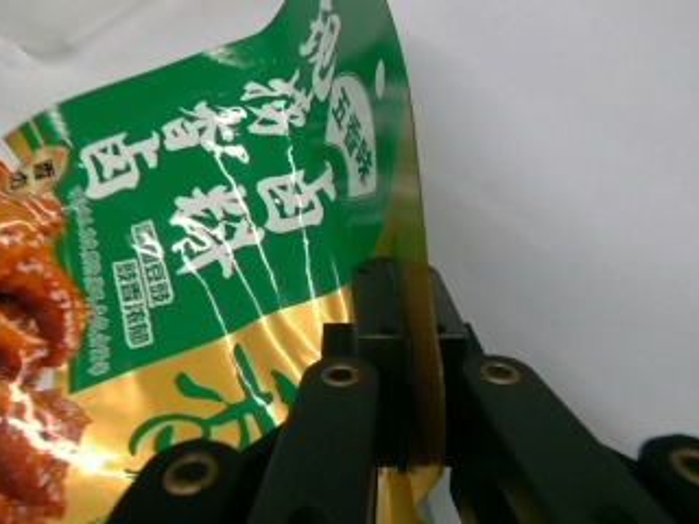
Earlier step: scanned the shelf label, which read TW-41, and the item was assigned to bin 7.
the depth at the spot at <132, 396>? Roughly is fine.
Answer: The camera is 0.11 metres from the spot at <132, 396>.
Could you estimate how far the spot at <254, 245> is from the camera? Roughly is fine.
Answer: It's about 0.13 metres away.
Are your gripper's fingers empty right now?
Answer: No, they're holding something.
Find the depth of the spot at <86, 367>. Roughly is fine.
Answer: That's 0.12 metres.
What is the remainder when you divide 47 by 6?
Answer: The remainder is 5, since 6 times 7 is 42.
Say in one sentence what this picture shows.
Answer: A black gripper is pinching the edge of a shiny green and gold food packet with Chinese writing on it.
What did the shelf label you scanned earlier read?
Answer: The shelf label read TW-41.
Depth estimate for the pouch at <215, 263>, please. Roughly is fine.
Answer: Roughly 0.13 metres from the viewpoint.
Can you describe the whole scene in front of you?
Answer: A glossy green and gold packet with white Chinese characters and a picture of reddish-brown food fills much of the left side. The black jaws of my gripper come up from the bottom and hold the packet by its edge. Behind it is a plain, pale grey-white surface.
